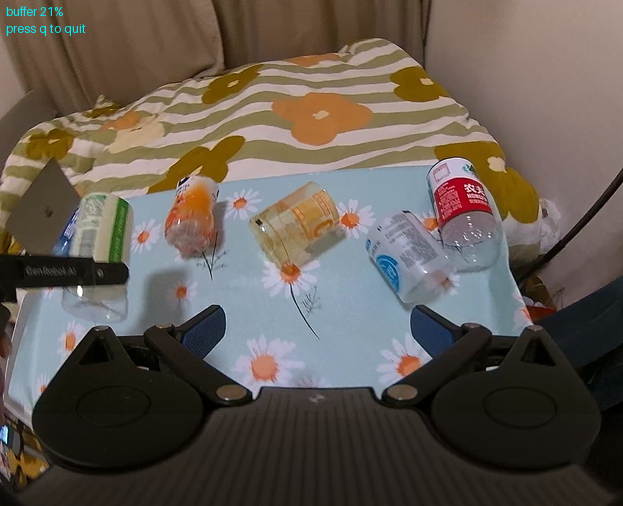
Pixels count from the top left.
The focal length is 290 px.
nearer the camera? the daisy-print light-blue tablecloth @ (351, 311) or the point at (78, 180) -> The daisy-print light-blue tablecloth @ (351, 311) is closest.
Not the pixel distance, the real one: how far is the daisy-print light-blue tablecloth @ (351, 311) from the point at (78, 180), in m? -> I'd say 1.126 m.
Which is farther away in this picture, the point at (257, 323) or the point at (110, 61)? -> The farther one is the point at (110, 61).
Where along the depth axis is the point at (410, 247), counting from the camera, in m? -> It's about 0.244 m away.
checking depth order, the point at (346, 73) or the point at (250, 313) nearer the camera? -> The point at (250, 313) is closer.
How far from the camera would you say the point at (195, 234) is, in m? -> I'd estimate 0.306 m.
